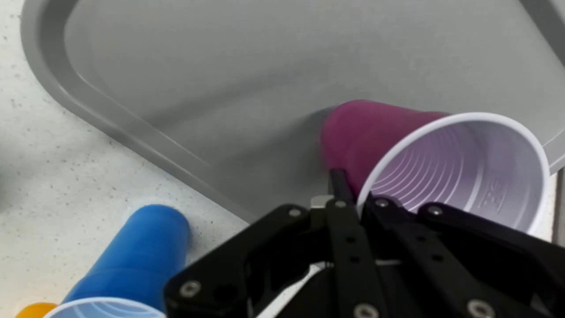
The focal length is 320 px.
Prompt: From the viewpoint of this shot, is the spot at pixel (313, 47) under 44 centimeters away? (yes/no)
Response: yes

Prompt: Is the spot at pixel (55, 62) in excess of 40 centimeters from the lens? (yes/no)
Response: no

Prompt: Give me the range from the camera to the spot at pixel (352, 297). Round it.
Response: 7 centimeters or so.

